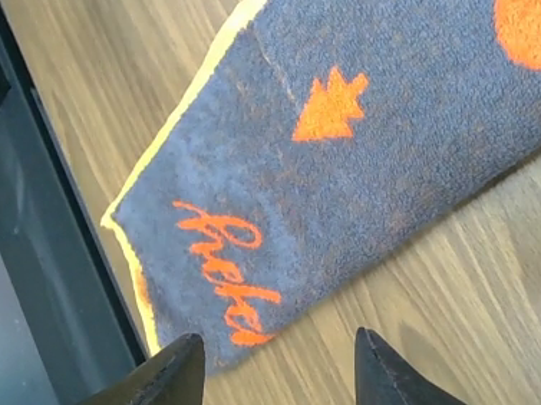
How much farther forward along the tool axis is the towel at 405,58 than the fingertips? 10.7 centimeters
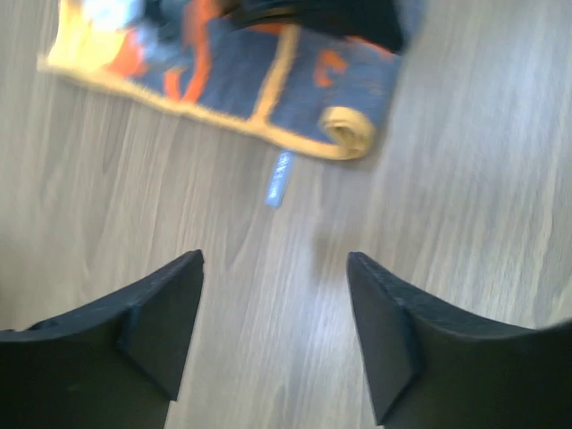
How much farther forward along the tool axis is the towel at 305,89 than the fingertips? 16.8 centimeters
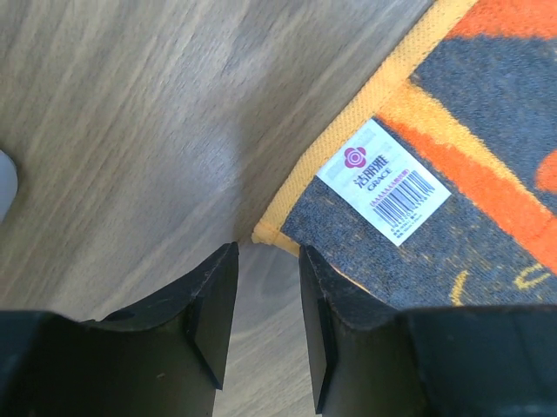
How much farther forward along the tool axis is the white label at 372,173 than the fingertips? 1.8 centimeters
